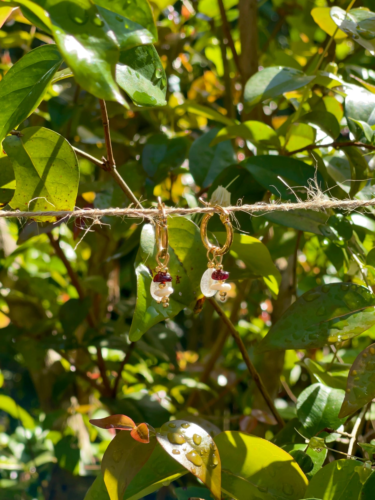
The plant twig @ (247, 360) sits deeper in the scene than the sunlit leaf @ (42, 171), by 3.9 centimeters.
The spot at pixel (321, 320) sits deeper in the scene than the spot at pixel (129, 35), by 4.9 centimeters.
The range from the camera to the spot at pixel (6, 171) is 20.0 centimeters.
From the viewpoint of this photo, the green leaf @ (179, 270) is 20.4 centimeters away.
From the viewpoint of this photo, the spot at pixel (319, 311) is 20.5 centimeters away.
